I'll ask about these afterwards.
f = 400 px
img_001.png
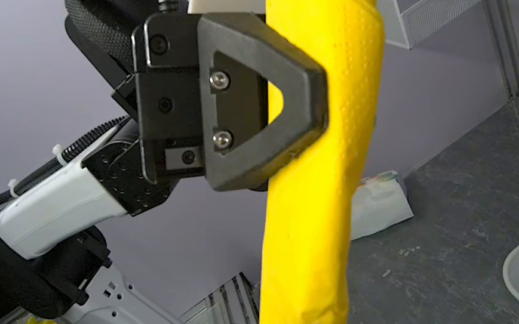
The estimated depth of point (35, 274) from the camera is 40.6 cm.
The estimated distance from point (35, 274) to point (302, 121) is 40.0 cm.
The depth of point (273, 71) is 11.2 cm.
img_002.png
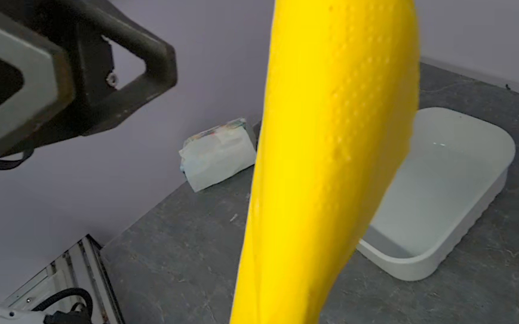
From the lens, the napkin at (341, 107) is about 7.3 cm away.
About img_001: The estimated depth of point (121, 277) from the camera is 47.1 cm.
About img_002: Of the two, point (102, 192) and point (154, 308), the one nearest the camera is point (154, 308).
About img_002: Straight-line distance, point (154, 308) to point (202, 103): 37.5 cm.
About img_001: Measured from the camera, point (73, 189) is 32.4 cm away.
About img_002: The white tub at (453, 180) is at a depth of 58.8 cm.
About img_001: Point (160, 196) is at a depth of 29.4 cm.
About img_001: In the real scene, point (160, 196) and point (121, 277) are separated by 22.1 cm, point to point.
